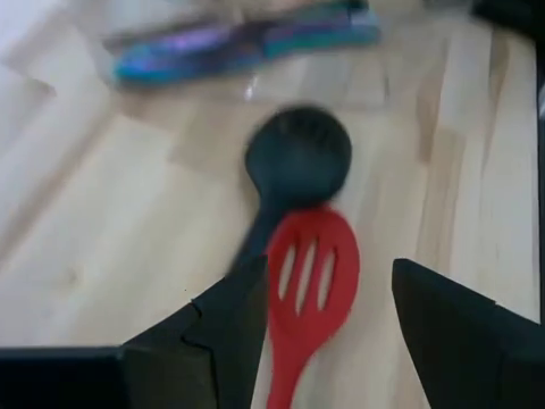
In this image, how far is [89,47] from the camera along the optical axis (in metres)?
0.301

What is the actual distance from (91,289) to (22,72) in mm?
179

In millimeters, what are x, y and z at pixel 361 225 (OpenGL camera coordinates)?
(66, -15, -266)

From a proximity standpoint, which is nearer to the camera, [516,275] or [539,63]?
[516,275]

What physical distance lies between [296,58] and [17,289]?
26.3 centimetres

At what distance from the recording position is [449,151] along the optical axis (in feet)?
1.038

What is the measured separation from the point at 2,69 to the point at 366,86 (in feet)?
0.936

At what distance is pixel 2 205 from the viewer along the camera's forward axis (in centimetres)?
23.2

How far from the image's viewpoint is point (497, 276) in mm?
268

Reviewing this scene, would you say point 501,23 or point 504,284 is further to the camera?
point 501,23

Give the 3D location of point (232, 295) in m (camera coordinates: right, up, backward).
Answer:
(-0.008, -0.019, -0.079)

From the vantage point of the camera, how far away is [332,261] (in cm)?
23.4

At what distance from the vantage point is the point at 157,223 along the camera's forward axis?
24.1 cm

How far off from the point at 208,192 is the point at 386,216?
13.3 cm

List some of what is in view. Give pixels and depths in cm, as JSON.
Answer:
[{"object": "slotted spatula", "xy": [307, 278], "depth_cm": 22.5}, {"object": "black spoon", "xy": [295, 153], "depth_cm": 24.9}]

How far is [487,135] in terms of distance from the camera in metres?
0.331

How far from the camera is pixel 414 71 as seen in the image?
0.353 meters
